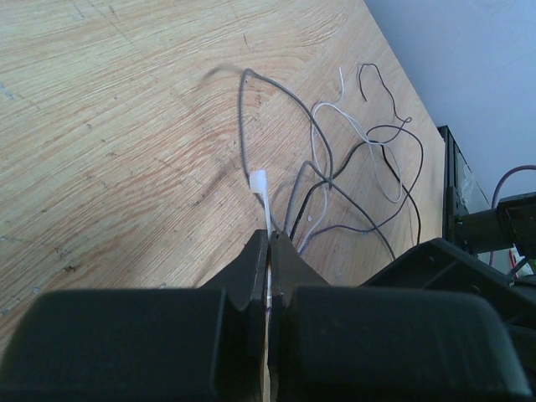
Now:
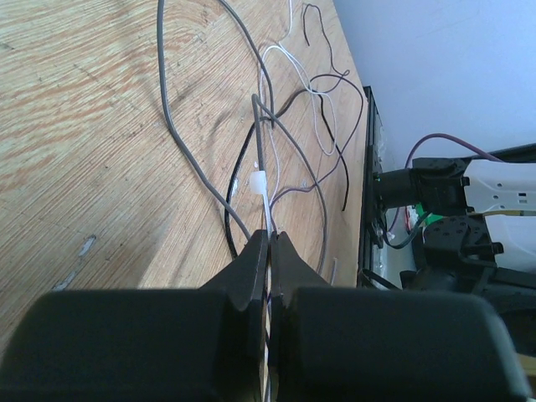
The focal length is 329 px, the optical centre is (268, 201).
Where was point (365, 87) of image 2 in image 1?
[440, 127]
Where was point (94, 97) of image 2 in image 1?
[168, 179]
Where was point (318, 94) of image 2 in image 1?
[379, 144]
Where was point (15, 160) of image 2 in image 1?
[113, 230]
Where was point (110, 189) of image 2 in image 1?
[178, 247]
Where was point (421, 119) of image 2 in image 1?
[513, 152]
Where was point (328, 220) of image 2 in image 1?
hidden
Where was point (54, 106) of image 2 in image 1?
[139, 189]
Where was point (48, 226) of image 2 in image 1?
[133, 276]
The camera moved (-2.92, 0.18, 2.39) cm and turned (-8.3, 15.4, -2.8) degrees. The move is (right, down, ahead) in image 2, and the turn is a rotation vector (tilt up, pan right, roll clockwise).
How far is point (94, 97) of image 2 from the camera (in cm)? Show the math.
Same point in image 1: (168, 179)
Lens distortion: small
With the camera's turn undone = (168, 179) rotated by (8.3, -15.4, 2.8) degrees = (59, 116)
Parallax in x = 59 - 94 = -35 px
Pixels from centre = 59 - 268 = -209 px
Depth = (focal length * move right - pixels from centre * move ahead) / parallax = (329 * (-2.92) - (-209) * 2.39) / (-35) = (-960.68 - (-499.51)) / (-35) = -461.17 / (-35) = 13.2 cm
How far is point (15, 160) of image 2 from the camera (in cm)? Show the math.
Same point in image 1: (113, 230)
Lens distortion: small
With the camera's turn undone = (113, 230) rotated by (8.3, -15.4, 2.8) degrees = (-14, 171)
Parallax in x = -14 - 15 = -29 px
Pixels from centre = -14 - 268 = -282 px
Depth = (focal length * move right - pixels from centre * move ahead) / parallax = (329 * (-2.92) - (-282) * 2.39) / (-29) = (-960.68 - (-673.98)) / (-29) = -286.7 / (-29) = 9.9 cm
